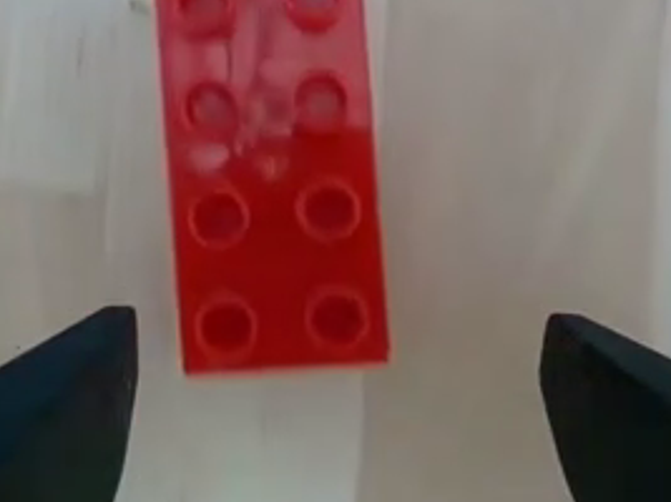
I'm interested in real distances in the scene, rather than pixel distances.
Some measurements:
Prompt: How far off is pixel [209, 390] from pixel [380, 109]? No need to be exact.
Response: 2 in

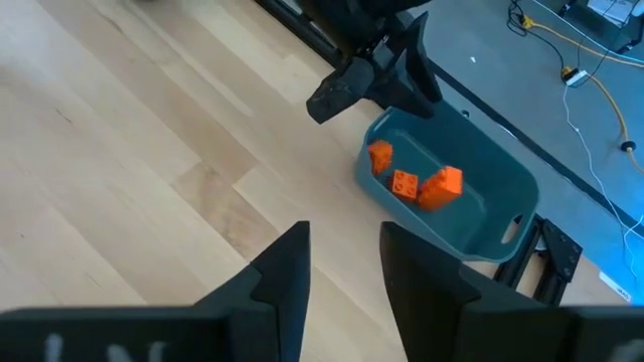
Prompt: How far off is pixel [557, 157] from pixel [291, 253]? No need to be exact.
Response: 84 in

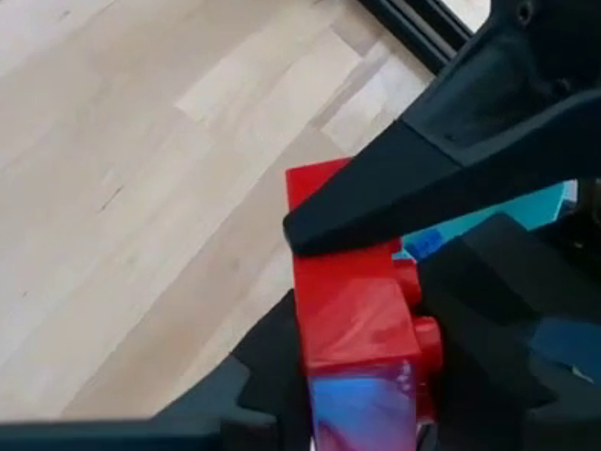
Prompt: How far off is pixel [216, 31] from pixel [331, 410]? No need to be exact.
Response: 17 in

